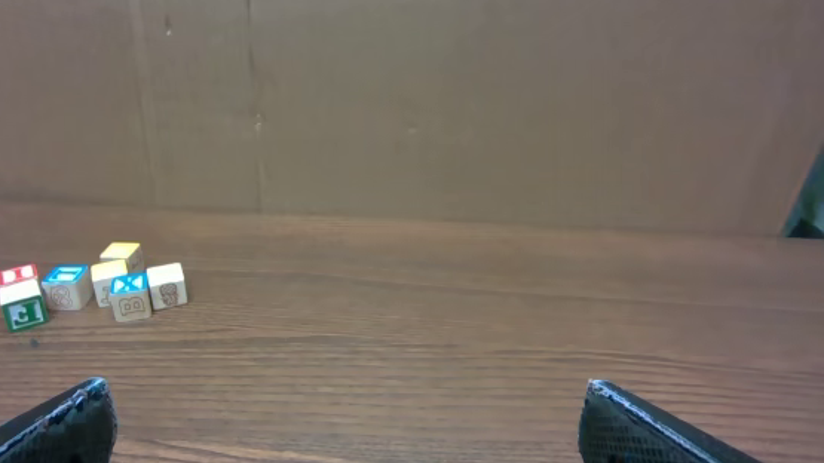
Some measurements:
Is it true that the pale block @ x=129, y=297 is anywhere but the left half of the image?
no

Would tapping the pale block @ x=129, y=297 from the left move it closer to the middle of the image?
yes

